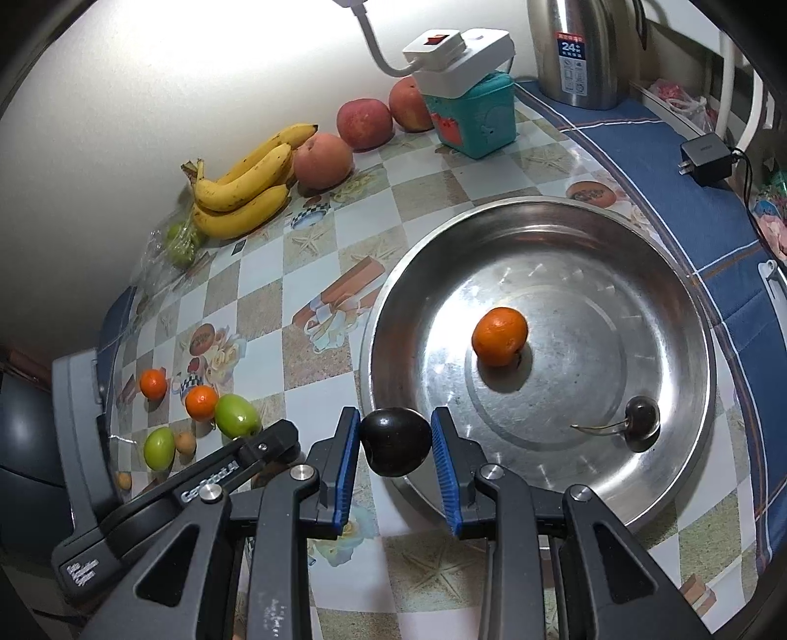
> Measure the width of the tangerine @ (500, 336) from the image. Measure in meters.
~0.038 m
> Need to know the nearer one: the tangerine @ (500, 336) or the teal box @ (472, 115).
the tangerine
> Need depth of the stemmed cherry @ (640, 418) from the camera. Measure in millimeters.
~128 mm
